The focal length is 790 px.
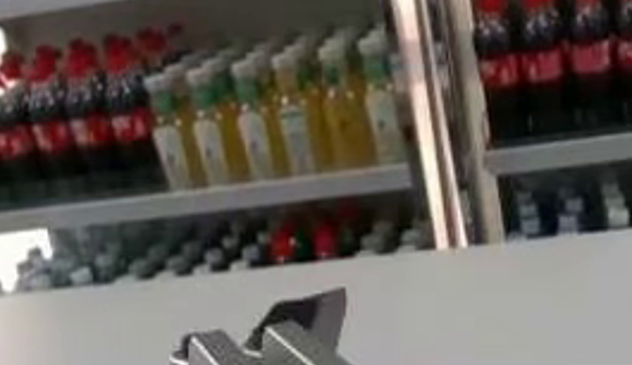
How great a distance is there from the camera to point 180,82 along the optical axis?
1.38 meters

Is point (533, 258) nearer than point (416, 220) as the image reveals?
Yes

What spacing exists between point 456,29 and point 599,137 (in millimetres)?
269

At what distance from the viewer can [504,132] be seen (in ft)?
3.94

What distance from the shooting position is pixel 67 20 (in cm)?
170.8

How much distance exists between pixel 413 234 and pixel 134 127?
0.49 m

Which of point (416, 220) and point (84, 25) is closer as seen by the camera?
point (416, 220)

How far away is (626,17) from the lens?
3.579 feet

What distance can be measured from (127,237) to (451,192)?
75.5cm

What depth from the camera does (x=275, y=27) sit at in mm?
1565

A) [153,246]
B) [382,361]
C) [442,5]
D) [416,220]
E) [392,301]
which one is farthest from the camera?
[153,246]

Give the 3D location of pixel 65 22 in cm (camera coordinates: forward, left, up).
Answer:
(171.3, 49.0, 32.6)

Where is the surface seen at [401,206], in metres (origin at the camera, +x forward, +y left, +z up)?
(1.469, -0.163, -0.043)

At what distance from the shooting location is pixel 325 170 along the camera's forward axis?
1306 mm

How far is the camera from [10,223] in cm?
148.8

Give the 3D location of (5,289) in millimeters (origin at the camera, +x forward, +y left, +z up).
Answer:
(1629, 557, -194)

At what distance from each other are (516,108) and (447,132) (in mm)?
145

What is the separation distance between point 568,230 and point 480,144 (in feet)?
0.66

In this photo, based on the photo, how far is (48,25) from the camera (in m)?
1.73

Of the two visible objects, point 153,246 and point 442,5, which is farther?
point 153,246

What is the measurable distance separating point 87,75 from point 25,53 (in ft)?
1.53

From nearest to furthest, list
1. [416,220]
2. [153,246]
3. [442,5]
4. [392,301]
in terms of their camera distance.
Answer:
[392,301], [442,5], [416,220], [153,246]

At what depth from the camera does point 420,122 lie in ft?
3.62
